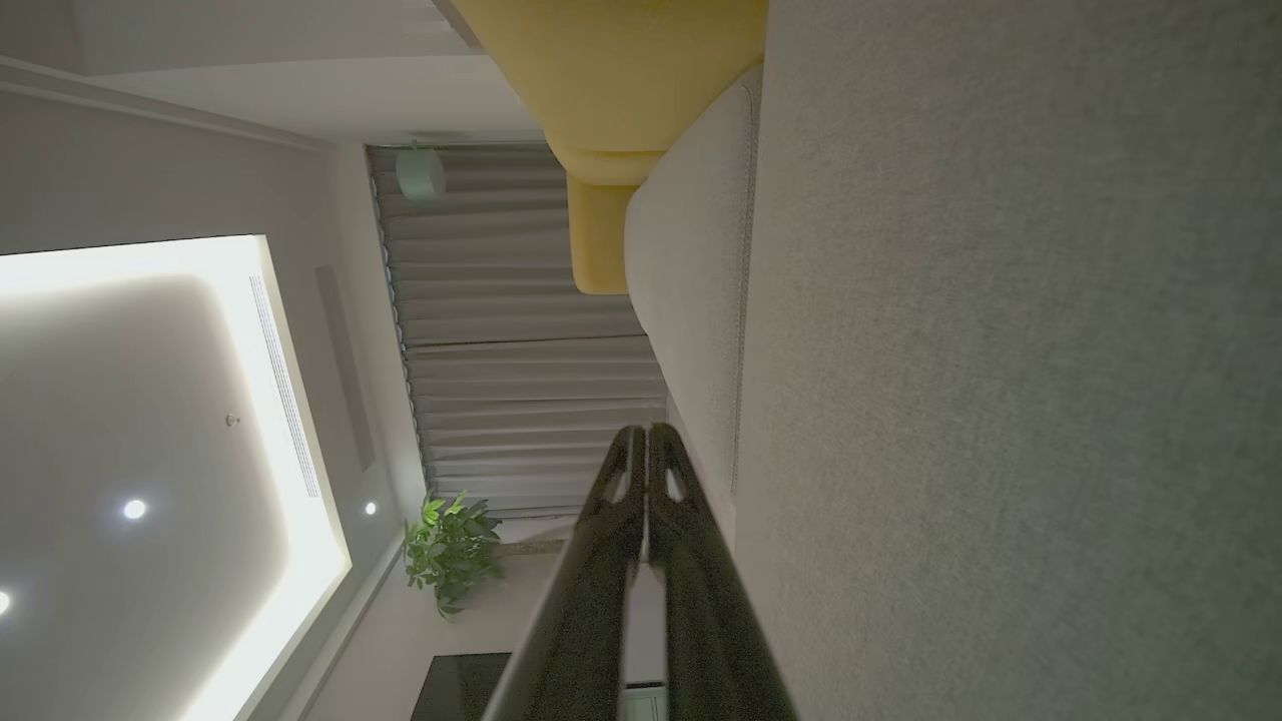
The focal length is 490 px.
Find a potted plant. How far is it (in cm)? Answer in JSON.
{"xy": [452, 546], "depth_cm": 328.4}
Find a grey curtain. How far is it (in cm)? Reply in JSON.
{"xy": [522, 382], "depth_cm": 386.7}
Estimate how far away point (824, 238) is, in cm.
24.0
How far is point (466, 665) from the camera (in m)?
2.81
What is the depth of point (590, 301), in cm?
368.1
